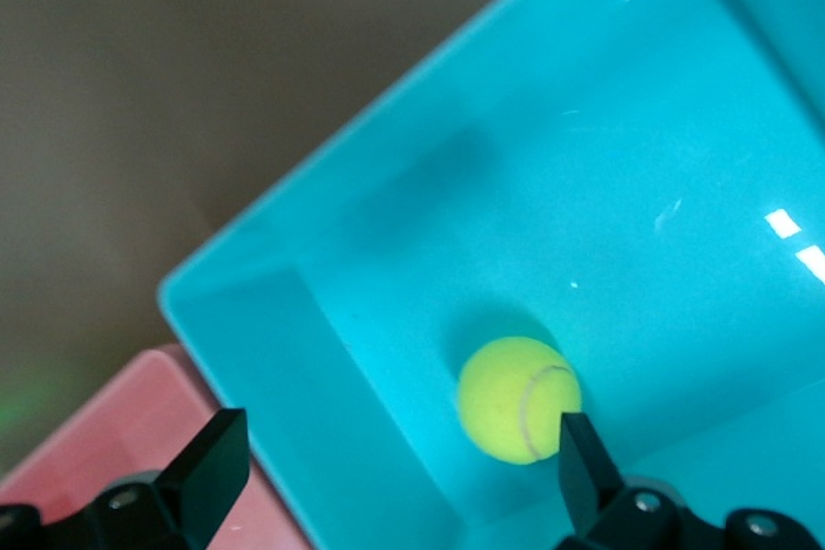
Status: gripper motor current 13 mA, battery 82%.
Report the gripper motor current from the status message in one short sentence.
The gripper motor current is 13 mA.
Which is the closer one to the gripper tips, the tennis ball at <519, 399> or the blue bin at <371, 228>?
the tennis ball
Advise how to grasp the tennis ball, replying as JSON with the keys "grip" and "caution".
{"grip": "close the fingers on opposite sides of the ball, around its middle", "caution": "squeeze gently but firmly, since it can roll away"}
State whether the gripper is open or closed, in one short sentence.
The gripper is open.
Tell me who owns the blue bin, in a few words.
Can't tell from the photo.
